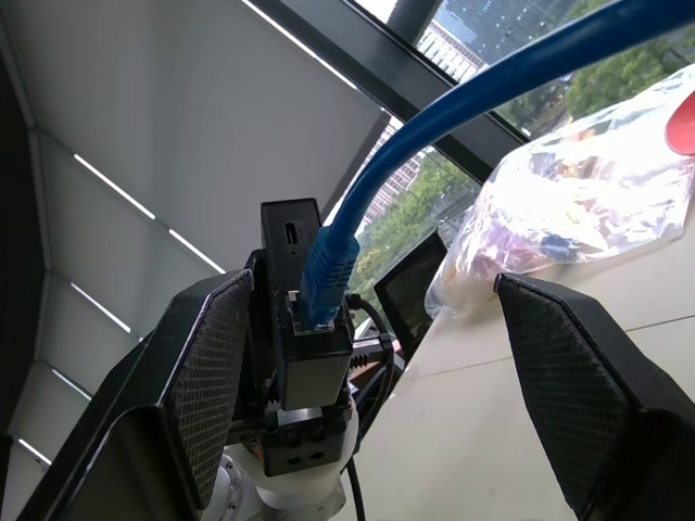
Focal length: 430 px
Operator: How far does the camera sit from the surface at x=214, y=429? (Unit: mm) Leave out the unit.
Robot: 74
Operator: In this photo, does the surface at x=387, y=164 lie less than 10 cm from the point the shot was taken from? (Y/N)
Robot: Y
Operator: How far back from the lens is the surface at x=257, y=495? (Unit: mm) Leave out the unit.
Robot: 235
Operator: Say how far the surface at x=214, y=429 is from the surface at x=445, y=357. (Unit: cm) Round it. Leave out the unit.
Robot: 54
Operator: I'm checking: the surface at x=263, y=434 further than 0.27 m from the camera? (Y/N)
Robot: N
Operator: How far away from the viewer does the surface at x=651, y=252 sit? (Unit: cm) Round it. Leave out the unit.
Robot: 37
